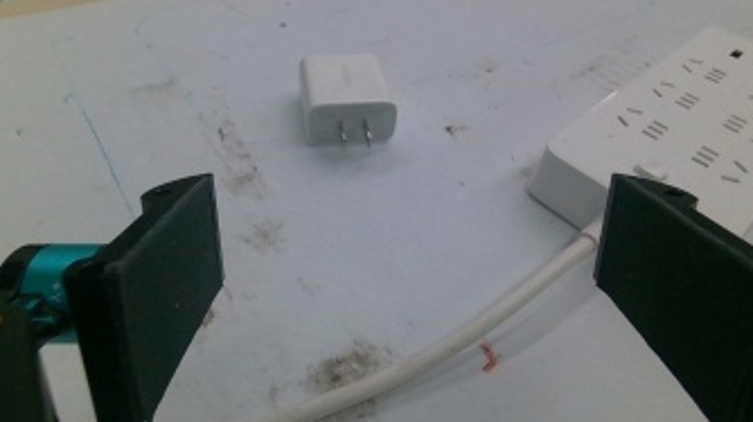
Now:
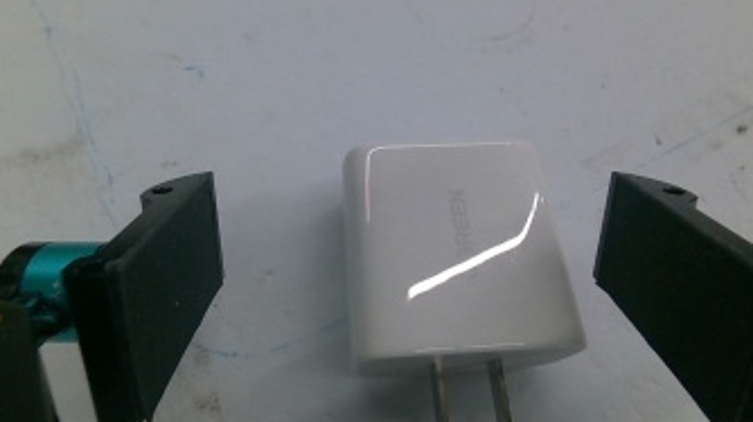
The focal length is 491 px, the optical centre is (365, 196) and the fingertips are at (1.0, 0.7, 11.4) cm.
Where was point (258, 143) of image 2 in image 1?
[258, 80]
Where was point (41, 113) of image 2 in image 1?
[152, 73]
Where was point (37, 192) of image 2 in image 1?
[155, 99]
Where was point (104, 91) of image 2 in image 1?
[181, 65]
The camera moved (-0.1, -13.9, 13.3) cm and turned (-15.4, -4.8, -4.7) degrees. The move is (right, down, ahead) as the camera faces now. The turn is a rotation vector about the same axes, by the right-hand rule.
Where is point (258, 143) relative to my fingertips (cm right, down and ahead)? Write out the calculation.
Same point in image 1: (258, 80)
Lens distortion: small
Without the rotation = (258, 80) rotated by (15.4, 4.8, 4.7) degrees = (308, -78)
Shift in y = -78 - 143 = -221 px
Pixels from centre = -78 - 196 = -274 px
Depth = (focal length * move down - pixels from centre * move ahead) / shift = (491 * (-13.9) - (-274) * 13.3) / (-221) = (-6824.9 - (-3644.2)) / (-221) = -3180.7 / (-221) = 14.4 cm
Right of the camera = (x - centre x) * depth / focal length = (258 - 365) * 14.4 / 491 = -3.1 cm
Down from the camera = (y - centre y) * depth / focal length = (143 - 196) * 14.4 / 491 = -1.6 cm
From the fingertips = (right, down, depth) - fingertips = (-3.1, -1.6, 14.4) - (1.0, 0.7, 11.4) = (-4.1, -2.3, 3.0) cm
Would closing now pinch that exact spot? no
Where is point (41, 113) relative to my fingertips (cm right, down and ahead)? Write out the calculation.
Same point in image 1: (152, 73)
Lens distortion: small
Without the rotation = (152, 73) rotated by (15.4, 4.8, 4.7) degrees = (195, -92)
Shift in y = -92 - 113 = -205 px
Pixels from centre = -92 - 196 = -288 px
Depth = (focal length * move down - pixels from centre * move ahead) / shift = (491 * (-13.9) - (-288) * 13.3) / (-205) = (-6824.9 - (-3830.4)) / (-205) = -2994.5 / (-205) = 14.6 cm
Right of the camera = (x - centre x) * depth / focal length = (41 - 365) * 14.6 / 491 = -9.6 cm
Down from the camera = (y - centre y) * depth / focal length = (113 - 196) * 14.6 / 491 = -2.5 cm
From the fingertips = (right, down, depth) - fingertips = (-9.6, -2.5, 14.6) - (1.0, 0.7, 11.4) = (-10.6, -3.2, 3.2) cm
Would closing now pinch that exact spot? no
